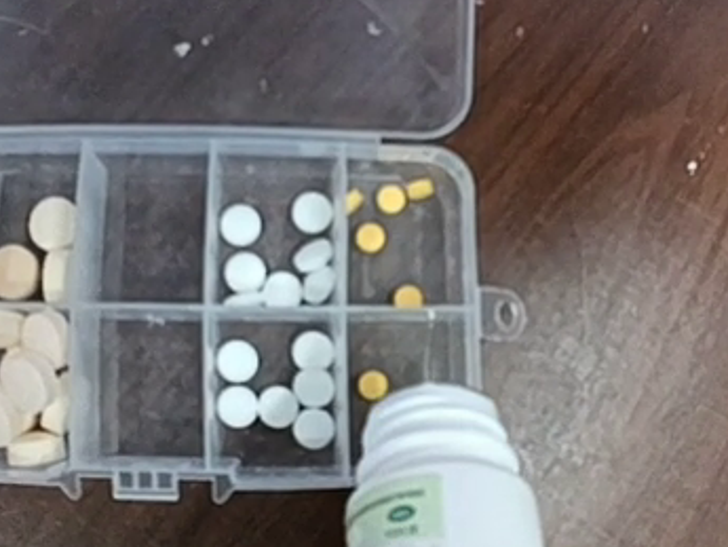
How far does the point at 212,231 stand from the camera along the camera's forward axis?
0.142m

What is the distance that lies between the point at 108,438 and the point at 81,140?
58mm

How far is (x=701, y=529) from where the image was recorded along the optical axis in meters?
0.150

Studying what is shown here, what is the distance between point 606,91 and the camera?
165 millimetres

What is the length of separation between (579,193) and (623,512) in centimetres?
7.5

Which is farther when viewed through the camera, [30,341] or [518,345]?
[518,345]

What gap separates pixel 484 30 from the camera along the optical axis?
0.536 feet

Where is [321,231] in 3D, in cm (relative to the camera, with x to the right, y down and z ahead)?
(-0.9, -0.9, 14.7)

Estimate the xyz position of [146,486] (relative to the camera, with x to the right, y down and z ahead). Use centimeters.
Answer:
(-4.1, 3.9, 12.4)

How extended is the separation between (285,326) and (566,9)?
0.346ft

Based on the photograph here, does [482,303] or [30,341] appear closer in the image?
[30,341]

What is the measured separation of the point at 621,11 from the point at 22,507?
18.6 centimetres

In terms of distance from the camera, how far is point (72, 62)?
148mm

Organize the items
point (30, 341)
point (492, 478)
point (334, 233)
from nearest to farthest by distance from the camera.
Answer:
point (492, 478), point (30, 341), point (334, 233)

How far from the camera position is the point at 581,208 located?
159mm

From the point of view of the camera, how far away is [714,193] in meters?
0.165

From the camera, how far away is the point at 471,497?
92mm

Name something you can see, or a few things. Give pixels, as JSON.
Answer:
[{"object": "clear pill box", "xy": [155, 227]}]
